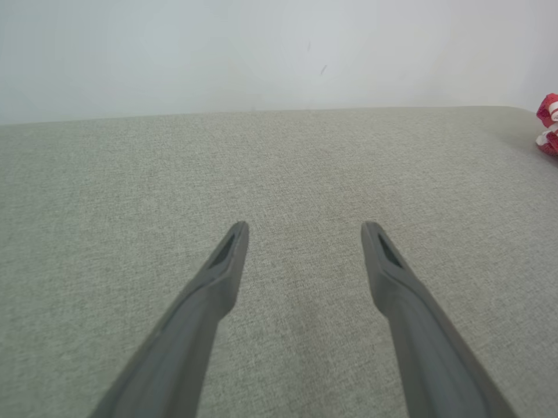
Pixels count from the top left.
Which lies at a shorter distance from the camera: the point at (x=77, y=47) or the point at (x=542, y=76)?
the point at (x=77, y=47)
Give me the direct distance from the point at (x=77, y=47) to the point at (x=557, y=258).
21.2 inches
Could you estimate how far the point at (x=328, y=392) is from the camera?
4.7 inches
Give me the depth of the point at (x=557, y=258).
7.6 inches
